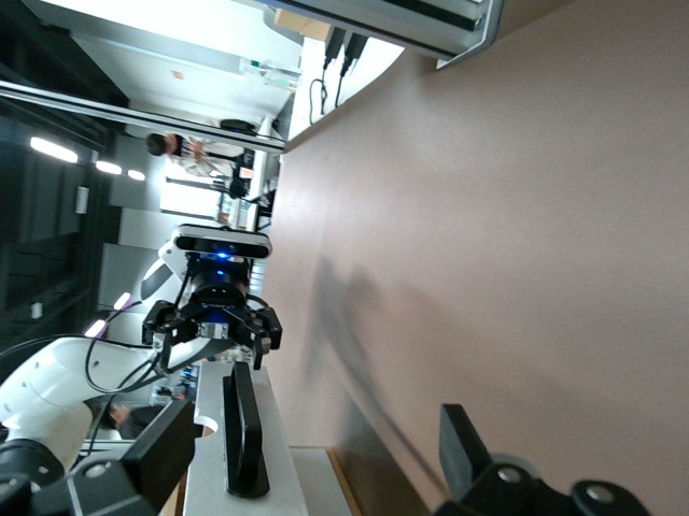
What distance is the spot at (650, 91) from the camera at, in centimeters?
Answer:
Looks like 20.3 centimeters.
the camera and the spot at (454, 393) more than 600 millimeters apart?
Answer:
No
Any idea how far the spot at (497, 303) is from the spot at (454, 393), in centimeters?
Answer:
They're about 8.4 centimeters apart.
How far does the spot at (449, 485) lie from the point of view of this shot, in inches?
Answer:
Roughly 5.2 inches.
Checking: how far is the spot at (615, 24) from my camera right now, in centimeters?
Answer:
22.7 centimeters, roughly.
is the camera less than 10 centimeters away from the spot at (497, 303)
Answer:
No
